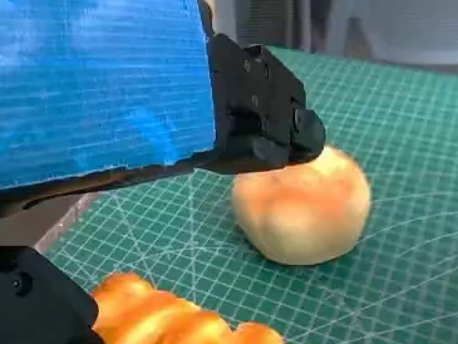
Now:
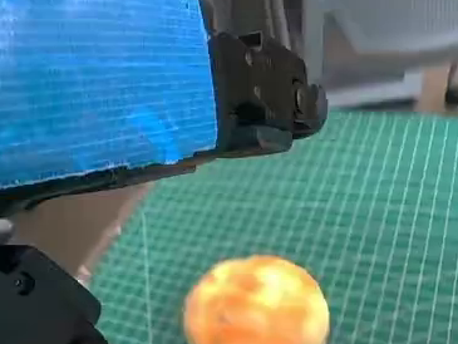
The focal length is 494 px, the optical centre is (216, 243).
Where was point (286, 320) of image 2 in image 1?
[337, 186]
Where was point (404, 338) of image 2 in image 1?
[434, 235]
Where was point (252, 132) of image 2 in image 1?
on the gripper
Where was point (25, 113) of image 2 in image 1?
on the gripper
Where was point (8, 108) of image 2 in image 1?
on the gripper
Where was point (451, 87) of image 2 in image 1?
hidden
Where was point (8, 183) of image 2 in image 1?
on the gripper
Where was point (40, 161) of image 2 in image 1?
on the gripper
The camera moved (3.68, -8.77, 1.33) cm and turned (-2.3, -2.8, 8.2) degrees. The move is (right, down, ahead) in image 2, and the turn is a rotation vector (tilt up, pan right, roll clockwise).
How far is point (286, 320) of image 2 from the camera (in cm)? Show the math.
Match in image 1: (337, 186)
Lens distortion: small
With the camera's turn undone = (337, 186) rotated by (2.3, 2.8, -8.2) degrees = (353, 146)
Disparity in y = 146 - 320 = -174 px
Pixels from centre = 146 - 243 = -97 px
Depth = (focal length · move down - pixels from centre · move ahead) / disparity = (494 · (-8.77) - (-97) · 1.33) / (-174) = (-4332.38 - (-129.01)) / (-174) = -4203.37 / (-174) = 24.2 cm
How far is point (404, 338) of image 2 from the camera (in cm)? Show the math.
Match in image 1: (434, 235)
Lens distortion: small
With the camera's turn undone = (434, 235) rotated by (2.3, 2.8, -8.2) degrees = (459, 181)
Disparity in y = 181 - 338 = -157 px
Pixels from centre = 181 - 243 = -62 px
Depth = (focal length · move down - pixels from centre · move ahead) / disparity = (494 · (-8.77) - (-62) · 1.33) / (-157) = (-4332.38 - (-82.46)) / (-157) = -4249.92 / (-157) = 27.1 cm
